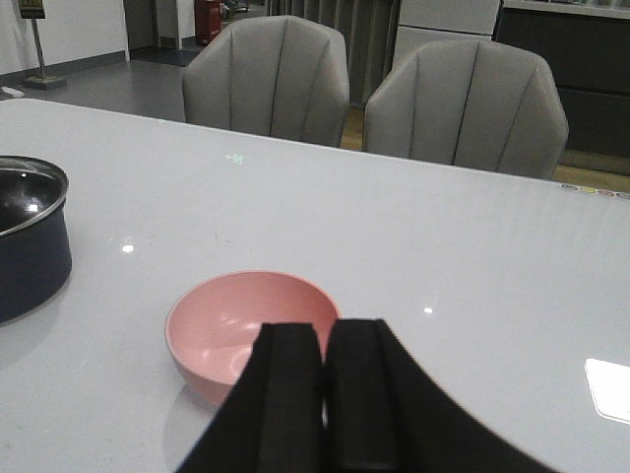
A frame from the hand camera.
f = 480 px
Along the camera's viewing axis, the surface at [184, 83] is 1354 millimeters out.
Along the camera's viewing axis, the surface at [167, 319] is 368 millimeters out.
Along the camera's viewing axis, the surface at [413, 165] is 852 millimeters out.
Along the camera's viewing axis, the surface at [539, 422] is 378 millimeters out.
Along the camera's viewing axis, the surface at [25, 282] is 426 millimeters out.
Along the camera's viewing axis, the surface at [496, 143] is 1227 millimeters out.
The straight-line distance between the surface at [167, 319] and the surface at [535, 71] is 1118 millimeters.
